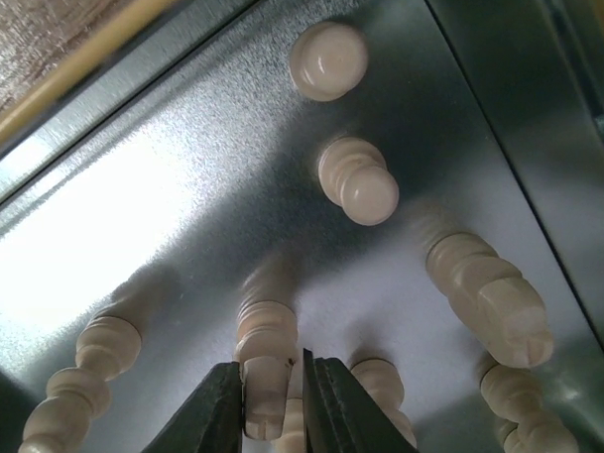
> I need to know: is the surface at [106, 185] over 5.3cm from the camera? Return a boolean.
True
> I need to know: is the surface at [490, 216] over 8cm from the camera? Return a boolean.
True
> I need to know: is the surface at [7, 169] over 5cm from the camera? Return a boolean.
True
> I need to know: is the surface at [208, 225] over 27cm from the camera? Return a boolean.
False
> I need to know: is the surface at [182, 42] over 7cm from the camera? Return a boolean.
True
> I need to know: is the surface at [489, 202] over 20cm from the camera? Return a boolean.
False
> What's the camera depth reading for the surface at [185, 183]? Round it.
Looks like 11cm.
